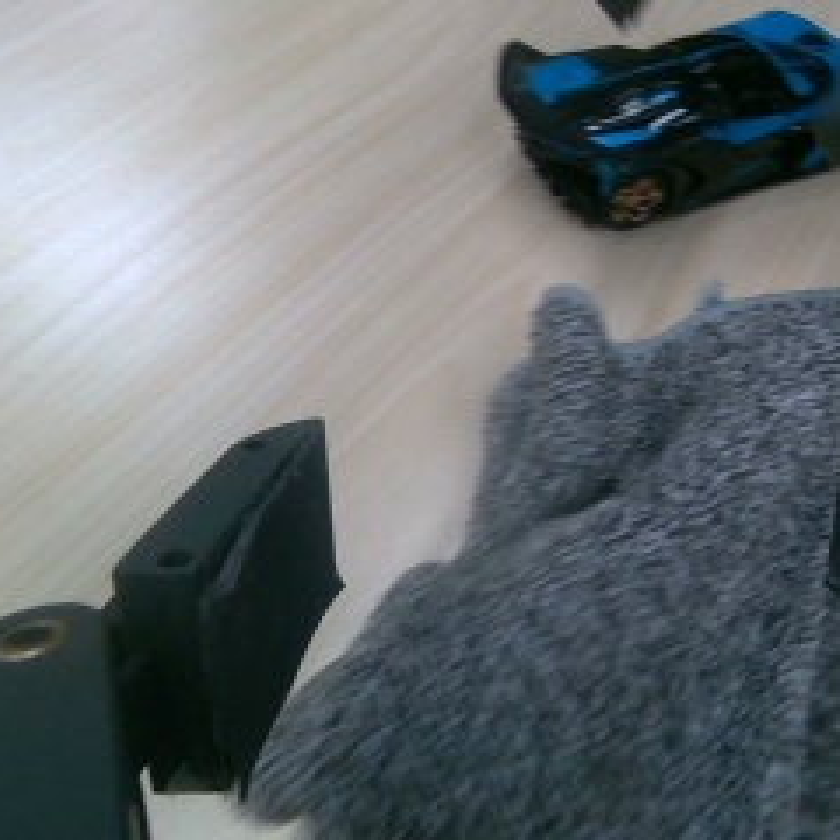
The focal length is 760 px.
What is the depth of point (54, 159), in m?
0.273
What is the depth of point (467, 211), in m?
0.256
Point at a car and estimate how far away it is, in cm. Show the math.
Location: (663, 127)
Opposite edges: (523, 141), (832, 103)
Size in pixels = √((832 − 523)² + (141 − 103)²) = 311 px
Actual size ≈ 10.5 cm
Distance = focal length × actual size / size in pixels = 760 × 10.5 / 311 = 25.7 cm
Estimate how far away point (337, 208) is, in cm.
25.7
